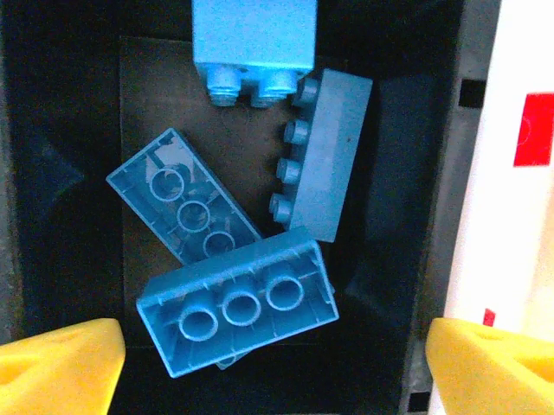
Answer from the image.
Operator: From the camera's viewpoint, is the point at column 199, row 372 closer in than the black container seen at column 408, row 130?
(A) Yes
(B) No
Robot: (B) No
Operator: I want to know how far the point at column 104, row 31 is from the camera.
(A) 50 mm
(B) 78 mm
(C) 123 mm
Robot: (C) 123 mm
Operator: From the point at column 130, row 360, how far is the black container seen at column 408, row 130?
(A) 81 mm
(B) 154 mm
Robot: (B) 154 mm
Operator: How much further from the lens than the point at column 382, row 366 is the point at column 350, row 238?
(A) 58 mm
(B) 114 mm
(C) 30 mm
Robot: (C) 30 mm
